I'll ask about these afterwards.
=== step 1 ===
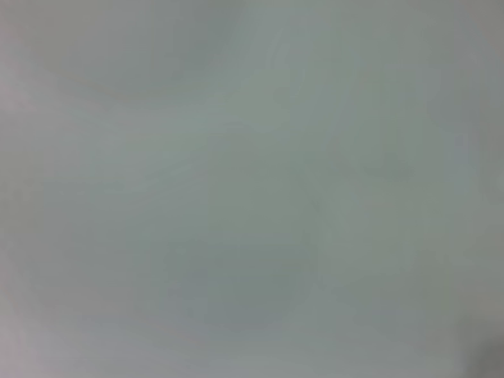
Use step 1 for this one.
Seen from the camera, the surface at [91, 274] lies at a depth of 225 mm.
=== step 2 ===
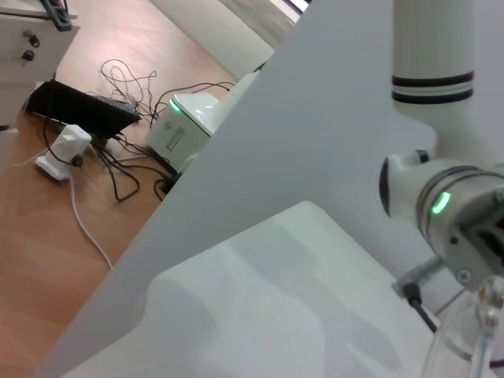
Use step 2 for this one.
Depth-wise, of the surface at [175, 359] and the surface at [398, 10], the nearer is the surface at [175, 359].
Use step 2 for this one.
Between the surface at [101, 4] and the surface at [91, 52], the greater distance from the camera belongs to the surface at [101, 4].
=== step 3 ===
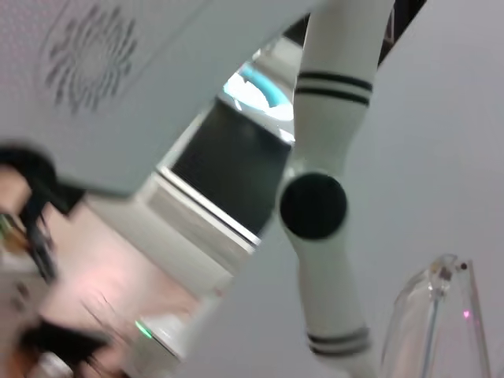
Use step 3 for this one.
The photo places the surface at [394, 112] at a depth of 754 mm.
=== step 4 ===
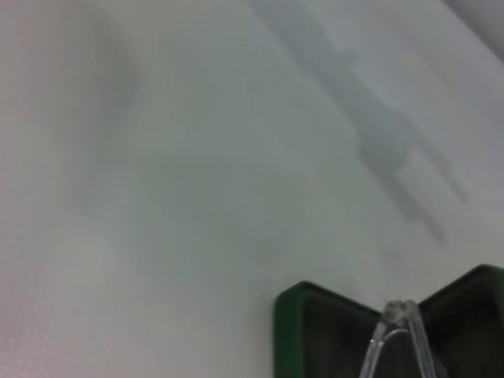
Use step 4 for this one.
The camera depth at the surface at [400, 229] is 362 mm.
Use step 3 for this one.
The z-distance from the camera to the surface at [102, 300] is 2728 mm.
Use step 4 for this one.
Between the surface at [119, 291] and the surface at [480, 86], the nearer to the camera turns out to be the surface at [119, 291].
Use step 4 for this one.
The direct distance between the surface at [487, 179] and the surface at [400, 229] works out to 176 mm.
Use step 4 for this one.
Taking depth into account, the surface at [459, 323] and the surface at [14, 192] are 180 mm apart.
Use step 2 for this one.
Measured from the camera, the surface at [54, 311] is 1439 mm away.
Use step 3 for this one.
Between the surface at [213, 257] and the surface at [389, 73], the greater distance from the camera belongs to the surface at [213, 257].
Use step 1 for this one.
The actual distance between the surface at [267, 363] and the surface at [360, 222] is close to 51 mm.
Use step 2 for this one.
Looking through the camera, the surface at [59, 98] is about 1977 mm away.
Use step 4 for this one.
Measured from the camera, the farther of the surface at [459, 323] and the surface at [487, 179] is the surface at [487, 179].
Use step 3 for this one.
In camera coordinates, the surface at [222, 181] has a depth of 5287 mm.
